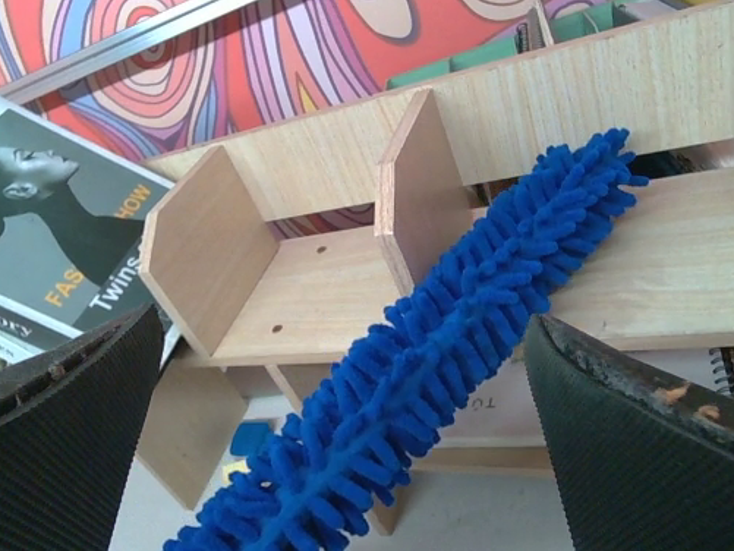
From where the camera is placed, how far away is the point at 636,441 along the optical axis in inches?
3.78

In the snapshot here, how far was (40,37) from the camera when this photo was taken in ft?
2.406

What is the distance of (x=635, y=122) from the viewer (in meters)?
0.368

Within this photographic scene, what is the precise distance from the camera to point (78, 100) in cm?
77.8

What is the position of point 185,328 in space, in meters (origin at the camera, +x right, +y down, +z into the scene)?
(-0.134, 0.039, 0.424)

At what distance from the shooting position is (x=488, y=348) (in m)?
0.292

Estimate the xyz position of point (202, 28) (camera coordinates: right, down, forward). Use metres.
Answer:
(-0.209, -0.314, 0.719)

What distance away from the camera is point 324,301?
441 mm

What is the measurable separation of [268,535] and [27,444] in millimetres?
181

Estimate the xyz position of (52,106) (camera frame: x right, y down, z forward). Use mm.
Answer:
(-441, -236, 785)

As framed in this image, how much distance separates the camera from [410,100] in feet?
1.313

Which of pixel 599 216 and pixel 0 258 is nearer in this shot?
pixel 599 216

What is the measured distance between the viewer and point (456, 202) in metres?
0.413

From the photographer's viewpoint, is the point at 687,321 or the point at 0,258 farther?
the point at 0,258

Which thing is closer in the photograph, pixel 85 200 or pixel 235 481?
pixel 235 481

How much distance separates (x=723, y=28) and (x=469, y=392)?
0.244 meters

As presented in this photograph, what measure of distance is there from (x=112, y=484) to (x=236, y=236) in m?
0.373

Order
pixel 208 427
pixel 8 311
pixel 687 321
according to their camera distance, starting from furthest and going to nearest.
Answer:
1. pixel 208 427
2. pixel 8 311
3. pixel 687 321

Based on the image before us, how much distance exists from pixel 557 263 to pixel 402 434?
0.429 ft

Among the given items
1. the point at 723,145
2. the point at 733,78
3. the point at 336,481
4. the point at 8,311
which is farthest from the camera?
the point at 723,145

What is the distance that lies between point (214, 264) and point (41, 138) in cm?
19.0

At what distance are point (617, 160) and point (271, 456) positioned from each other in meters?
0.264

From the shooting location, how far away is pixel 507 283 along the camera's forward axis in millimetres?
305
